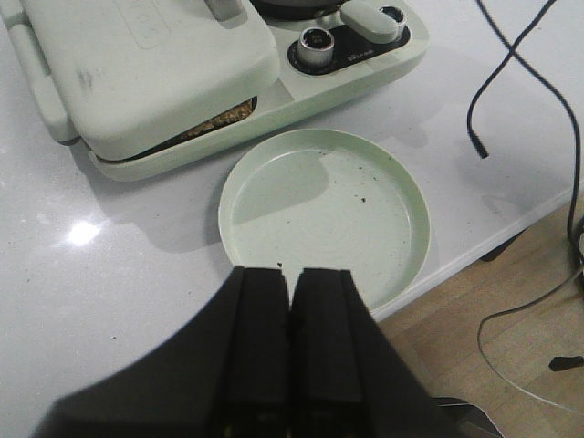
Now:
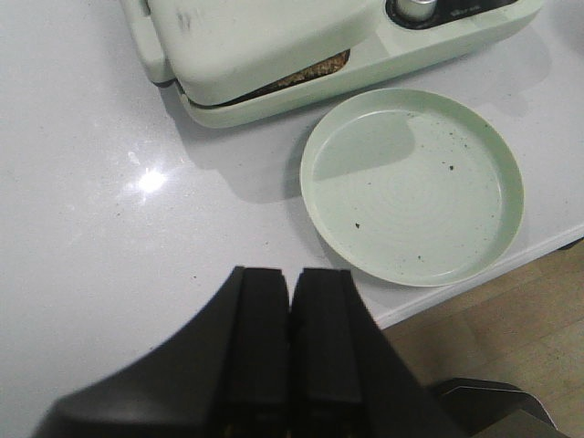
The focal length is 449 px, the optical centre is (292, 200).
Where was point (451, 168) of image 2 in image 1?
[363, 200]
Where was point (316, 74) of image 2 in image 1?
[225, 122]
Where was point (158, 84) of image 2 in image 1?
[63, 143]
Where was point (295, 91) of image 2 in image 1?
[204, 140]
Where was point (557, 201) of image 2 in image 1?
[461, 222]
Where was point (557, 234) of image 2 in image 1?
[463, 253]
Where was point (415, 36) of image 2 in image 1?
[317, 80]
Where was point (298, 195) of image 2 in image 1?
[218, 241]
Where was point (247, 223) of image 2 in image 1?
[168, 274]
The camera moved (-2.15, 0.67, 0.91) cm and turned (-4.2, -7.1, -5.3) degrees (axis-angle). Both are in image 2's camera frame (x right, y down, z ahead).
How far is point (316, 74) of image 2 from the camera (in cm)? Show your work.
Same point in image 1: (225, 122)
Lens distortion: small
Without the rotation = (225, 122) rotated by (4.2, 7.1, 5.3) degrees = (289, 85)
Shift in x = 289 - 316 = -27 px
Pixels from centre = 289 - 292 = -3 px
Depth = (focal length * move right - pixels from centre * move ahead) / shift = (449 * (-2.15) - (-3) * 0.91) / (-27) = (-965.35 - (-2.73)) / (-27) = -962.62 / (-27) = 35.7 cm
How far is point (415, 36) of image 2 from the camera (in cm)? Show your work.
Same point in image 1: (317, 80)
Lens distortion: small
Without the rotation = (317, 80) rotated by (4.2, 7.1, 5.3) degrees = (388, 47)
Shift in x = 388 - 415 = -27 px
Pixels from centre = 388 - 292 = 96 px
Depth = (focal length * move right - pixels from centre * move ahead) / shift = (449 * (-2.15) - 96 * 0.91) / (-27) = (-965.35 - 87.36) / (-27) = -1052.71 / (-27) = 39.0 cm
